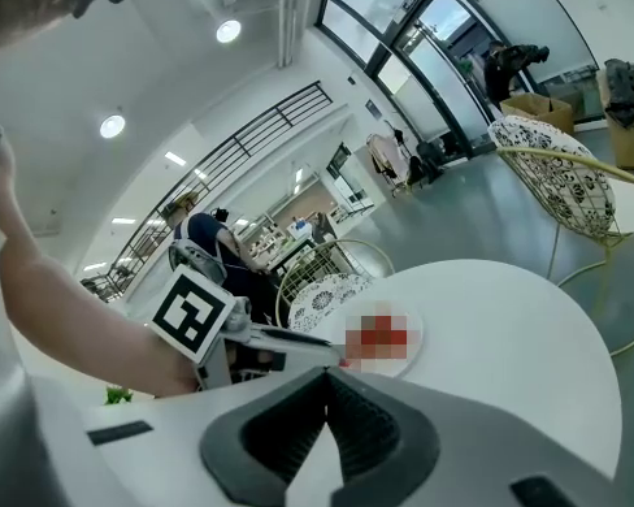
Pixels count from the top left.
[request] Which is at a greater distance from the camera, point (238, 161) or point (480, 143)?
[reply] point (238, 161)
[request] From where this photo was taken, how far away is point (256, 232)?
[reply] 16.5 feet
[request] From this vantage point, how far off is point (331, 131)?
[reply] 14.9 feet
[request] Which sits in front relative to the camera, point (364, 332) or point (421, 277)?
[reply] point (364, 332)
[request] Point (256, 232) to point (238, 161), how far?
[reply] 5.8 feet
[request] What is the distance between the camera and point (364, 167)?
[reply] 15.0 feet
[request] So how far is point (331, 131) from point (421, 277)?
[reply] 17.2 feet
